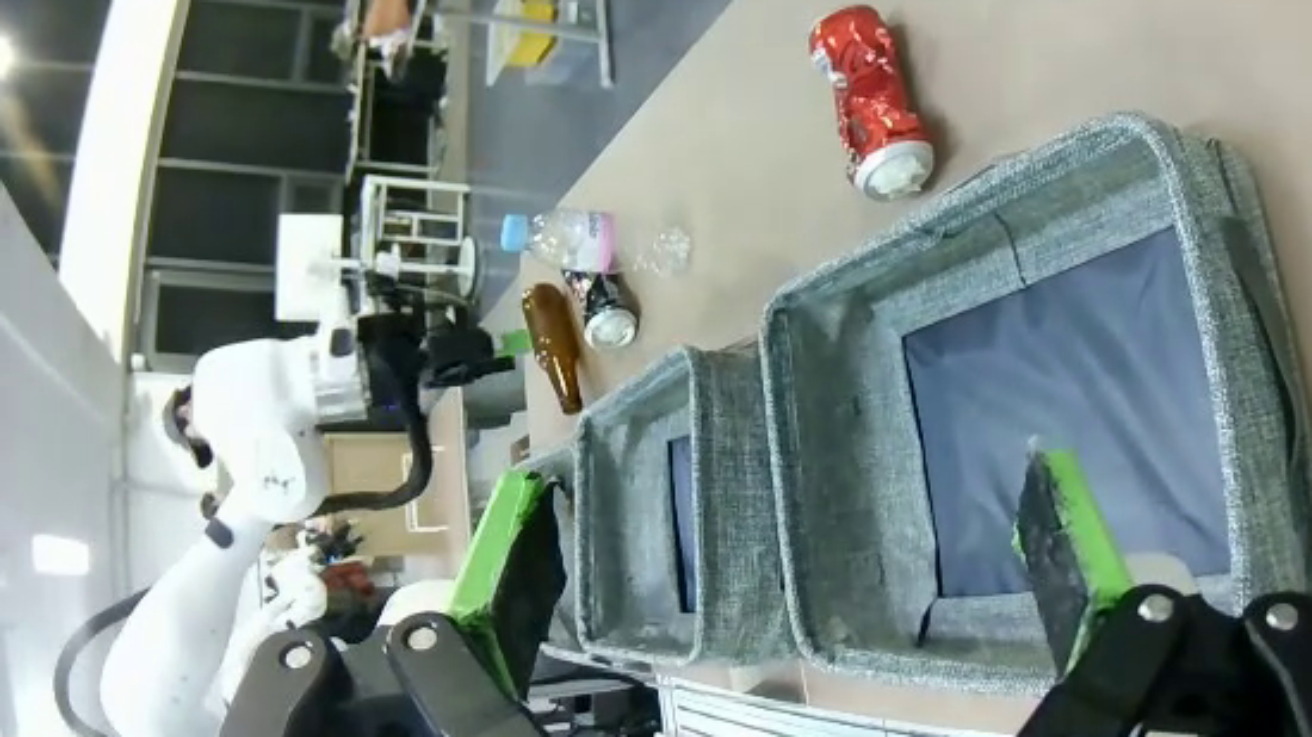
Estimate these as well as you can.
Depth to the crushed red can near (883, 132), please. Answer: Approximately 0.501 metres.
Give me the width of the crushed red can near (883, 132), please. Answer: roughly 0.043 metres
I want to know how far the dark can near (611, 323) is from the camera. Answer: Around 0.899 metres.
